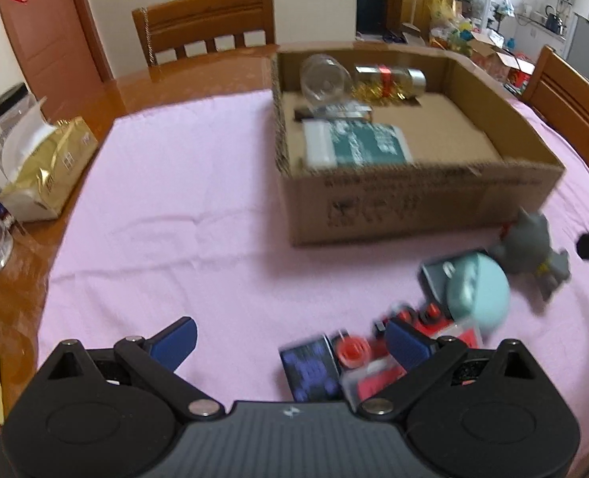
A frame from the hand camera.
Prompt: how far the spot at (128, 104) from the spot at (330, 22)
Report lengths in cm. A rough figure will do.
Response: 186cm

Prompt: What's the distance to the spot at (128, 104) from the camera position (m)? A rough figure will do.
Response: 0.41m

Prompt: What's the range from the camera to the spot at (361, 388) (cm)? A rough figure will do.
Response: 13cm

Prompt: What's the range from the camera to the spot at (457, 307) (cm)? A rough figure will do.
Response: 17cm

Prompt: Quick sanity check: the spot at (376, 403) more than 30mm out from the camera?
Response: Yep

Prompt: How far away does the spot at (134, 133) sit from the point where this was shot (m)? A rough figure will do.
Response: 0.34m

